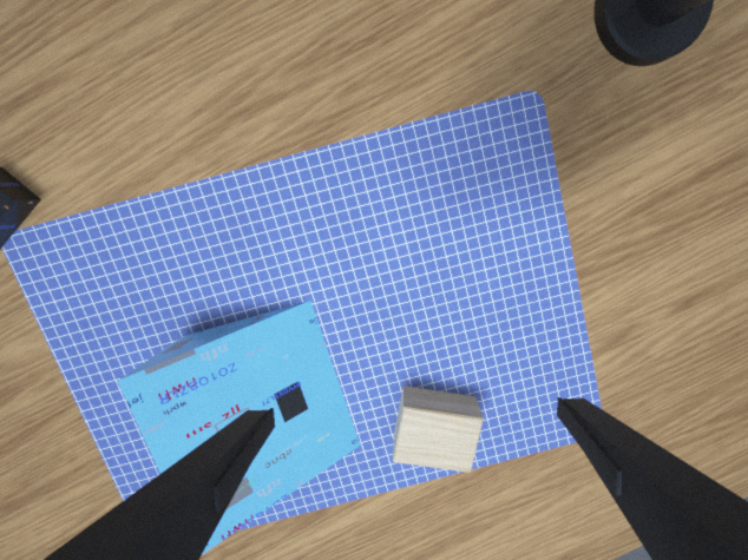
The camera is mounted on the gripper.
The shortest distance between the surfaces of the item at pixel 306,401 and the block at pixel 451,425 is 35 mm.
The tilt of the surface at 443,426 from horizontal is 0°.
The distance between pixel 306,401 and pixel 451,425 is 135 mm.
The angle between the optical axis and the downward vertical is 13°.
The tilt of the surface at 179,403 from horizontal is 37°.
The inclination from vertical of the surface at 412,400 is 0°.
